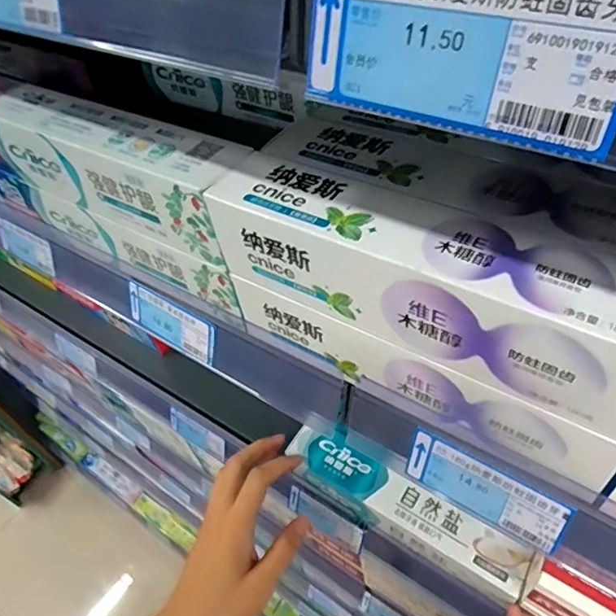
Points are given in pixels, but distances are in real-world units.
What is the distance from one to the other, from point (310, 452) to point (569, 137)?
0.390 meters

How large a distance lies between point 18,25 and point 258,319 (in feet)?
0.593

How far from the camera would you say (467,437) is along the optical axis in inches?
10.08

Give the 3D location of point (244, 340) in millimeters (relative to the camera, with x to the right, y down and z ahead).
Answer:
(-41, 21, 332)

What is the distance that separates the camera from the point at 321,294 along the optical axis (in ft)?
0.800

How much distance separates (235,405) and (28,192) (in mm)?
504

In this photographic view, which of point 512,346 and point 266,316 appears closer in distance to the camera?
point 512,346

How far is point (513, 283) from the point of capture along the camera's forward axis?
18.2 centimetres

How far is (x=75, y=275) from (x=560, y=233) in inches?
15.45

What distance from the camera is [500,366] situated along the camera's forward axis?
0.665 ft

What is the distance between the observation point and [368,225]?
0.212m

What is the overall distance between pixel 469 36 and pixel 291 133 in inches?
6.43

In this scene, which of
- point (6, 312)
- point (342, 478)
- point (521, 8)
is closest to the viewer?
point (521, 8)

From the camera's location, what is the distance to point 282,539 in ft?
1.332

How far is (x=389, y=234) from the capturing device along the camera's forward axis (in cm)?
20.8

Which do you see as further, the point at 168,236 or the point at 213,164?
the point at 168,236

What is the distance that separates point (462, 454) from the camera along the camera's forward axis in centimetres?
26.5

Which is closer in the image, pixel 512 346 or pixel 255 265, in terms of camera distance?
pixel 512 346

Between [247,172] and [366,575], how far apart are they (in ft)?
1.761

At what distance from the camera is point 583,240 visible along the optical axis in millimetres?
193

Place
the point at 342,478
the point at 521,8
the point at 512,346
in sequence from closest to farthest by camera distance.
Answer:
the point at 521,8 → the point at 512,346 → the point at 342,478

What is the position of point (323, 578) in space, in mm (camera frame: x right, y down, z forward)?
(26, 428, 812)

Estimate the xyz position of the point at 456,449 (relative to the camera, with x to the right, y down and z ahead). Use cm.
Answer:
(7.9, 7.5, 26.6)
